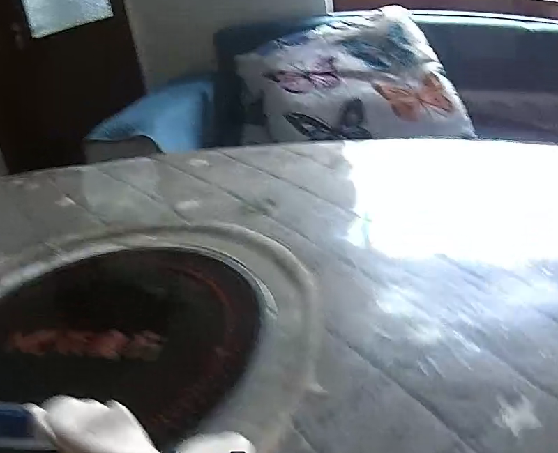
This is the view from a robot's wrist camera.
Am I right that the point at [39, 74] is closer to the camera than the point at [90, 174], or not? no
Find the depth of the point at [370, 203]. 0.42 metres
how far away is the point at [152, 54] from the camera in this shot 2.01 metres
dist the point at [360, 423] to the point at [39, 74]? 2.57 metres
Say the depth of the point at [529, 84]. 1.64 metres
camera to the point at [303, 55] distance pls 1.57 metres
